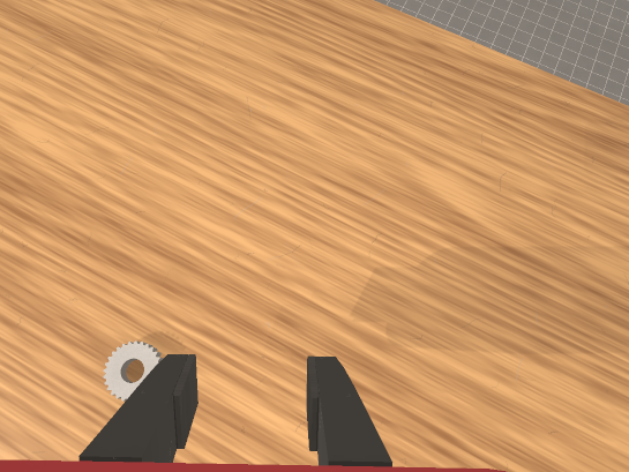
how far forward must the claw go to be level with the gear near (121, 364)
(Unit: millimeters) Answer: about 42 mm
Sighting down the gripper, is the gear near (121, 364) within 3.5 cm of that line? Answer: no
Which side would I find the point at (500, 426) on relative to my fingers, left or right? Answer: right
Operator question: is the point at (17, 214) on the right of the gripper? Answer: no
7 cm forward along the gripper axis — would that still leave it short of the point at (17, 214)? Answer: yes
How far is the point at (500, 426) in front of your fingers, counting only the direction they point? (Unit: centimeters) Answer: about 4.2 cm
